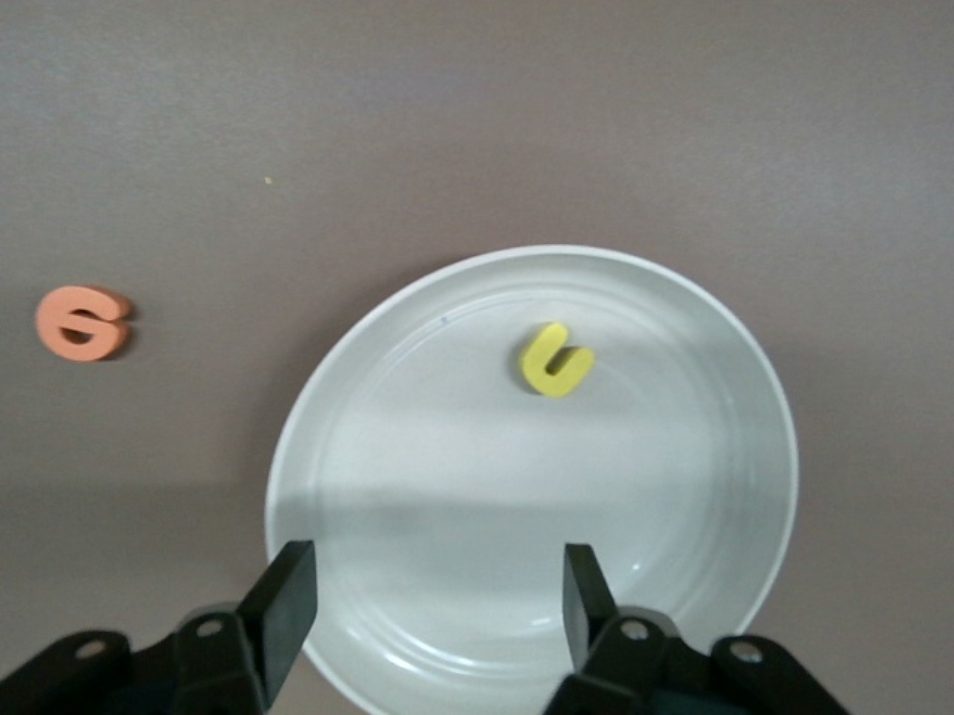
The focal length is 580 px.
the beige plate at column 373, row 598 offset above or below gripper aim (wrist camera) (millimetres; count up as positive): -41
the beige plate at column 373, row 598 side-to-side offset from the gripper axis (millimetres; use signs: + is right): -31
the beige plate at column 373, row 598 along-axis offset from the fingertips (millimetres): 59
